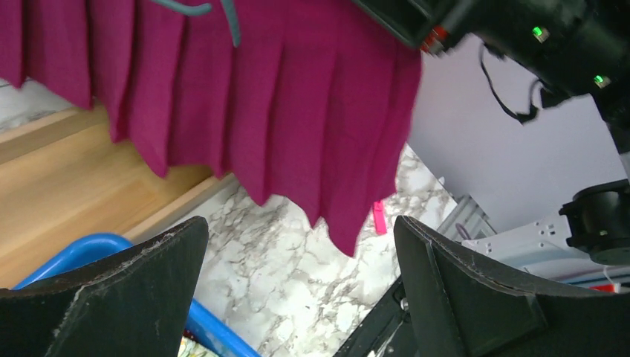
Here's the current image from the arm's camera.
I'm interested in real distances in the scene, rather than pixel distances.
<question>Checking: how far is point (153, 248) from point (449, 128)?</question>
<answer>~86.4 centimeters</answer>
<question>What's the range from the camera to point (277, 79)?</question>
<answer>~32.0 centimeters</answer>
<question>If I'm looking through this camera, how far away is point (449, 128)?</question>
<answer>~84.8 centimeters</answer>
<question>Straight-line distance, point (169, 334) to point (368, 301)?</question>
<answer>~59.0 centimeters</answer>
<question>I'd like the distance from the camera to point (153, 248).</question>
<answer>~9.9 centimeters</answer>
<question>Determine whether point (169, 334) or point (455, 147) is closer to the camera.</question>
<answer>point (169, 334)</answer>
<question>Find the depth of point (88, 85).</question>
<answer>~45.7 centimeters</answer>
